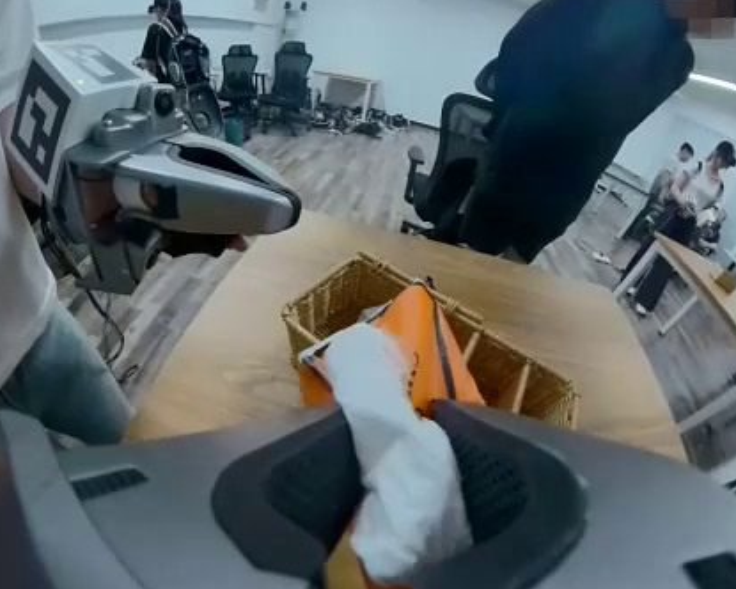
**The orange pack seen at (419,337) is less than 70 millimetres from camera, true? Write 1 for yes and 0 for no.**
0

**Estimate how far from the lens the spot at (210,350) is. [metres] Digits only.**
0.318

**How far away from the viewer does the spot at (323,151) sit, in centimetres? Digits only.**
282.9

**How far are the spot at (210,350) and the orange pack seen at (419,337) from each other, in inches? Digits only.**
12.0

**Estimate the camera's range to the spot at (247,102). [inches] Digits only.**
118.7

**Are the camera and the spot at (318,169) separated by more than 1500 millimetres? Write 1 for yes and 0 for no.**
1

